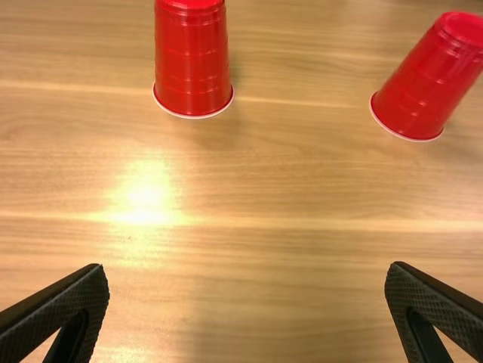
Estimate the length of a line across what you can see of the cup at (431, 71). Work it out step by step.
Real span ≈ 7.3 cm
Opposite edges: (409, 53), (462, 97)
Apparent span = √((462 − 409)² + (97 − 53)²) = 69 px
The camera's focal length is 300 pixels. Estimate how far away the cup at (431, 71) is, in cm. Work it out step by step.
Distance = focal length × real span ÷ apparent span = 300 × 7.3 ÷ 69 = 31.7 cm
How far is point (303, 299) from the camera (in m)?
0.236
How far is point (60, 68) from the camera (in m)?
0.354
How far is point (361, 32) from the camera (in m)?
0.479
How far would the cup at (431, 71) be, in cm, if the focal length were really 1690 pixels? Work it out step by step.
Distance = focal length × real span ÷ apparent span = 1690 × 7.3 ÷ 69 = 178.8 cm
